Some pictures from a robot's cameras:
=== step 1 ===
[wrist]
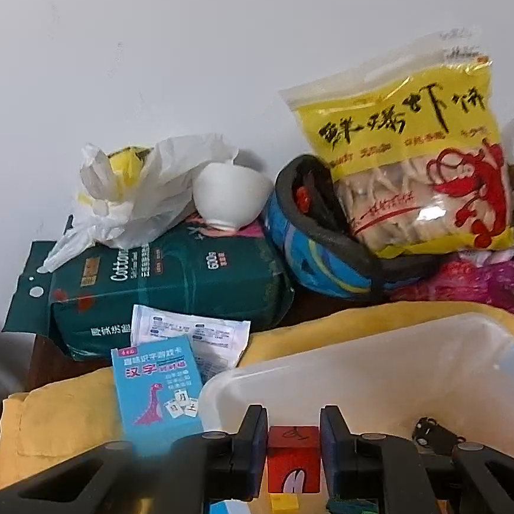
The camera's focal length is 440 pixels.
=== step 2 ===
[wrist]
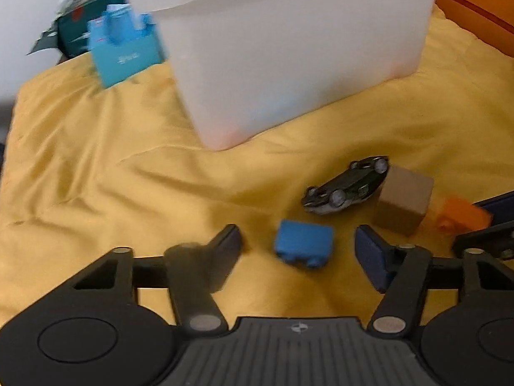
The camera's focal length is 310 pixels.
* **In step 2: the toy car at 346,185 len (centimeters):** 6.2
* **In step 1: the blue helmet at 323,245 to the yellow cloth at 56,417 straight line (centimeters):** 33.7
